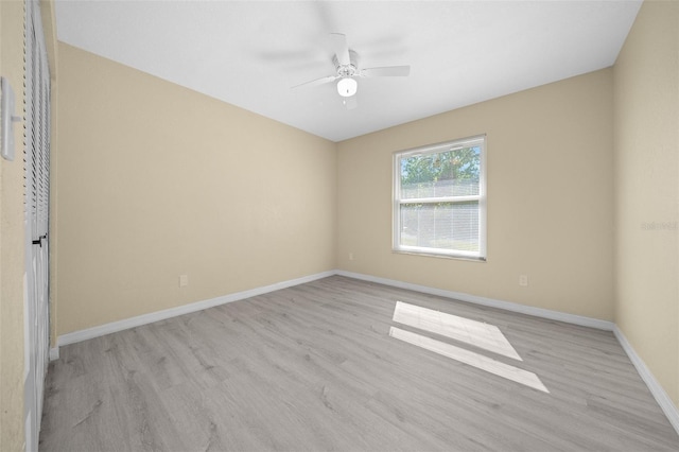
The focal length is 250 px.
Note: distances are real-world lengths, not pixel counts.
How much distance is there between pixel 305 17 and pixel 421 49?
1058 mm

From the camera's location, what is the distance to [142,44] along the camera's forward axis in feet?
7.14

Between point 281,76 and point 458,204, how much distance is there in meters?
2.72

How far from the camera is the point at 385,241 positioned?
420 centimetres

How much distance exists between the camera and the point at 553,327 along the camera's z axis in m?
2.53

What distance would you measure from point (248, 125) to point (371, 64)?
1892 mm

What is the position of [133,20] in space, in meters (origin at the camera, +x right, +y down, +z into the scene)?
(-1.59, -1.58, 1.93)

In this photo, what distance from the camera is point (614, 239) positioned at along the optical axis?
8.02 feet

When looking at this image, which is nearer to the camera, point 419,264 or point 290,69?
point 290,69

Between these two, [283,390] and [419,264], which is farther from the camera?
[419,264]

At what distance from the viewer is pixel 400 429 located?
1314mm

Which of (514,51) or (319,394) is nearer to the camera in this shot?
(319,394)

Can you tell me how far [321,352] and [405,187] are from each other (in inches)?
112

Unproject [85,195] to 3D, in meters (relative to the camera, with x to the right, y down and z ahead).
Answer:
(-2.28, -0.27, 2.25)

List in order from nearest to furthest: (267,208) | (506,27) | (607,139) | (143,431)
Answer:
(143,431) < (506,27) < (607,139) < (267,208)

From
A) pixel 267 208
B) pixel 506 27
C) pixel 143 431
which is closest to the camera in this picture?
pixel 143 431

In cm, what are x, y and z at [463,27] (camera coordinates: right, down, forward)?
(98, -158, 199)

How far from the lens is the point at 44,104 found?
1.64 metres

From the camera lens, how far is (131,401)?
1.50 meters

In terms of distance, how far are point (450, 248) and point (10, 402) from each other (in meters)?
3.77

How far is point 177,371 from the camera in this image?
1.79 metres

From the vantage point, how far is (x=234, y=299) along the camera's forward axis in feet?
10.9

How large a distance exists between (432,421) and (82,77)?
378 cm
